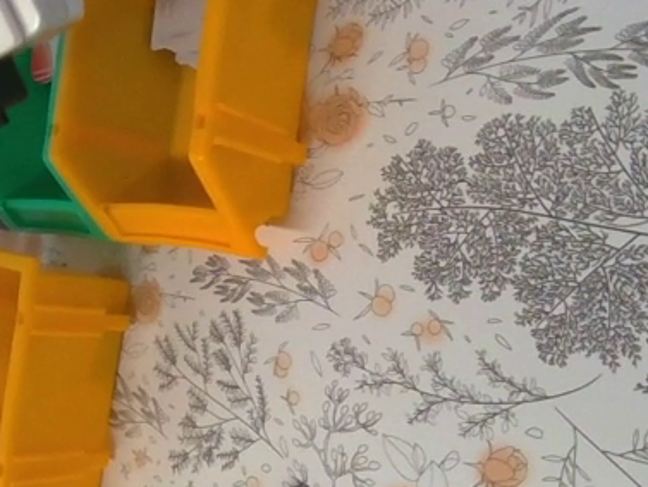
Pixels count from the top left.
<question>How far is point (11, 133) away from point (384, 305)? (Unit: m) Digits only.</question>
<answer>0.302</answer>
<question>From where this photo was taken, how far away is point (446, 376)? (Unit: m) Digits only.</question>
<answer>0.328</answer>
<question>does the camera sit more than 0.14 m from point (580, 479)
(yes/no)</question>
<answer>Yes.</answer>
<question>What distance is point (638, 90) from the camera at? (Unit: m) Digits only.</question>
<answer>0.296</answer>
<question>Give me the depth of point (384, 305). (Unit: m) Digits only.</question>
<answer>0.352</answer>
